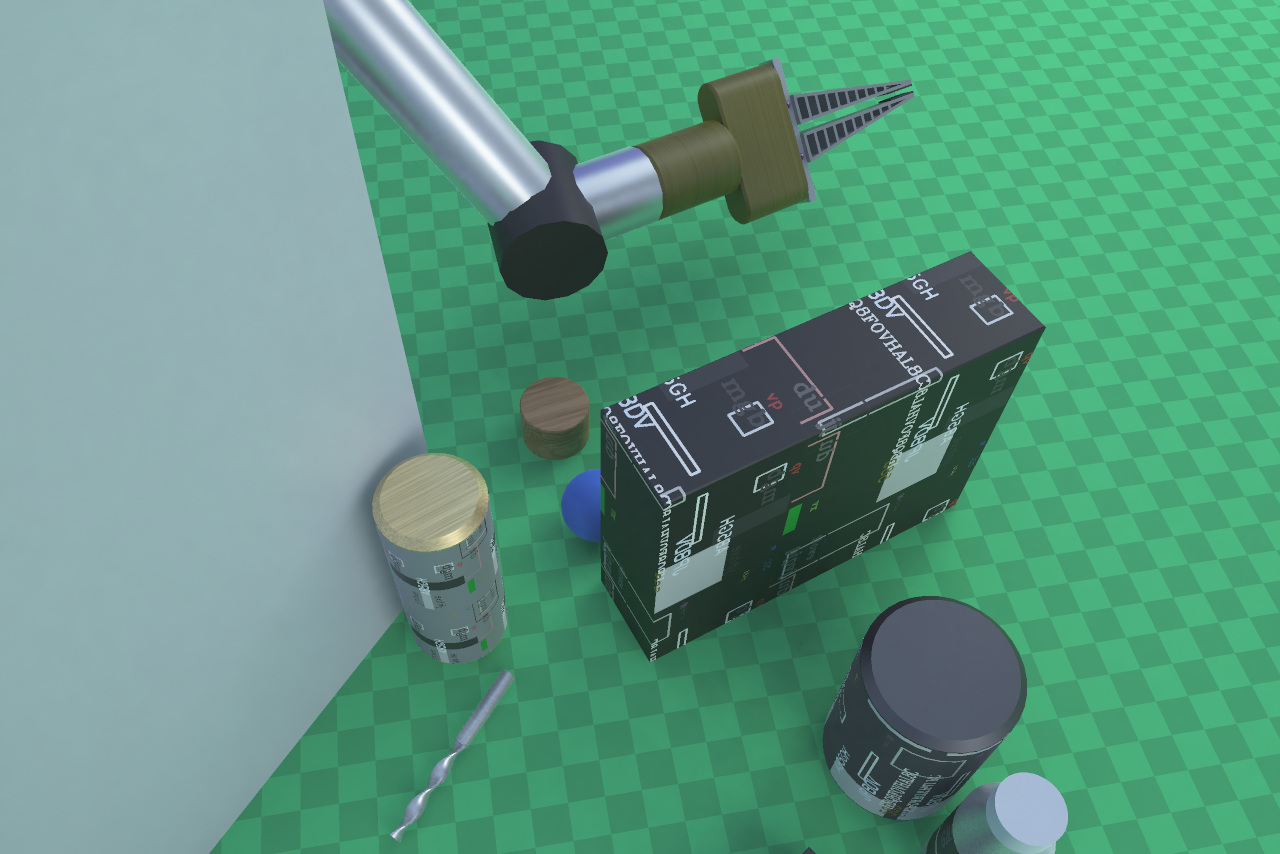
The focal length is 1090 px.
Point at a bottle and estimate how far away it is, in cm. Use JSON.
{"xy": [1004, 819], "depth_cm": 44.9}
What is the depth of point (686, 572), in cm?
52.8
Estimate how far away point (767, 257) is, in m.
0.777
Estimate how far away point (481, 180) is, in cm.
60.3
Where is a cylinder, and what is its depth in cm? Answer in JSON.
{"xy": [555, 418], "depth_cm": 65.2}
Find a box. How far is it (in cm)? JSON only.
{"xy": [803, 449], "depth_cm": 49.0}
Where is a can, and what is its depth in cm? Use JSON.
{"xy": [922, 706], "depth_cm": 47.3}
